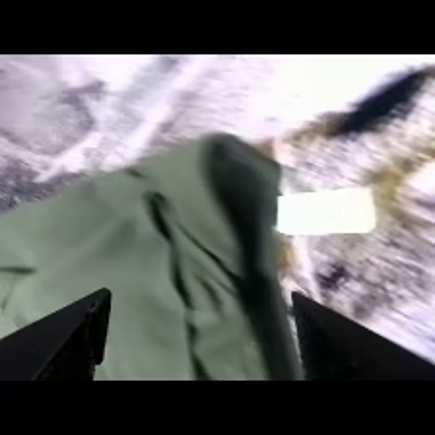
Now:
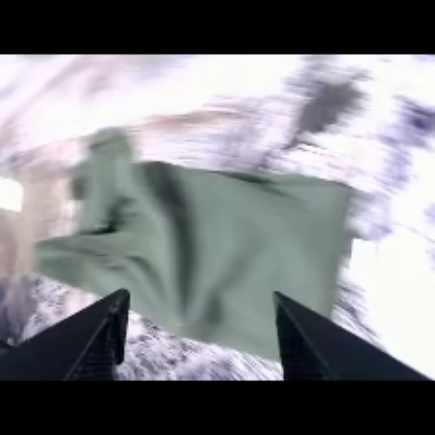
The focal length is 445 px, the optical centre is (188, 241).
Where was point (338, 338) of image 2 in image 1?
on the gripper
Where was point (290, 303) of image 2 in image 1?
on the gripper
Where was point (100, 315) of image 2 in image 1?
on the gripper
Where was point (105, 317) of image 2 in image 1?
on the gripper
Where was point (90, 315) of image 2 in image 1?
on the gripper
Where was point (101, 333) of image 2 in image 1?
on the gripper
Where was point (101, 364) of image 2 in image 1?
on the gripper
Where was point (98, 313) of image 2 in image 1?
on the gripper
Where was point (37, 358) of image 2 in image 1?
on the gripper
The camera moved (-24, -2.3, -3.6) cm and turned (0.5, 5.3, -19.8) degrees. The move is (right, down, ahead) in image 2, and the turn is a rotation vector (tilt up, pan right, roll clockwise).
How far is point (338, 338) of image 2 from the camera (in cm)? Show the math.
Match in image 1: it moves with the camera, so can't triangulate
Depth: about 15.3 cm
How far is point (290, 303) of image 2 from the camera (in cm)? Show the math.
Match in image 1: it moves with the camera, so can't triangulate
Depth: about 18.9 cm
